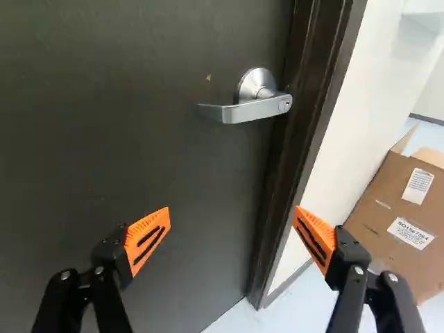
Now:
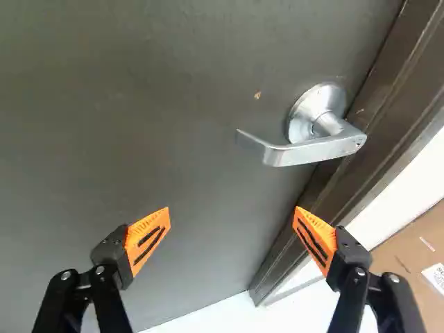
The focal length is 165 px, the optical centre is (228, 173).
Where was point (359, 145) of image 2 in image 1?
[288, 104]
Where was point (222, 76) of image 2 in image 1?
[177, 61]
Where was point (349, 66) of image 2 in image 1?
[269, 55]
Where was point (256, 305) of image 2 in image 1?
[256, 310]
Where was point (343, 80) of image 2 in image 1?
[267, 64]
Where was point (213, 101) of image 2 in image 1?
[173, 82]
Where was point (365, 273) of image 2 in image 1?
on the gripper
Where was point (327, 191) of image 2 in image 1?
[283, 160]
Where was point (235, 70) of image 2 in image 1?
[186, 57]
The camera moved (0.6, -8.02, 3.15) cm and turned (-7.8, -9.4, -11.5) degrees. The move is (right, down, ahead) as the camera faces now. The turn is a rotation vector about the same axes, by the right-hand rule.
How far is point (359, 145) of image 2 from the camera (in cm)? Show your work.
In image 1: (288, 104)
Lens distortion: small
Corrected for the turn = (288, 104) rotated by (7.8, 9.4, 11.5) degrees = (344, 87)
Shift in y = 87 - 145 = -58 px
Pixels from centre = 87 - 173 = -86 px
Depth = (focal length * move down - pixels from centre * move ahead) / shift = (165 * (-8.02) - (-86) * 3.15) / (-58) = (-1323.3 - (-270.9)) / (-58) = -1052.4 / (-58) = 18.1 cm
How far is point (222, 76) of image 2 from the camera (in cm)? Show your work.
In image 1: (177, 61)
Lens distortion: small
Corrected for the turn = (177, 61) rotated by (7.8, 9.4, 11.5) degrees = (229, 22)
Shift in y = 22 - 76 = -54 px
Pixels from centre = 22 - 173 = -151 px
Depth = (focal length * move down - pixels from centre * move ahead) / shift = (165 * (-8.02) - (-151) * 3.15) / (-54) = (-1323.3 - (-475.65)) / (-54) = -847.65 / (-54) = 15.7 cm
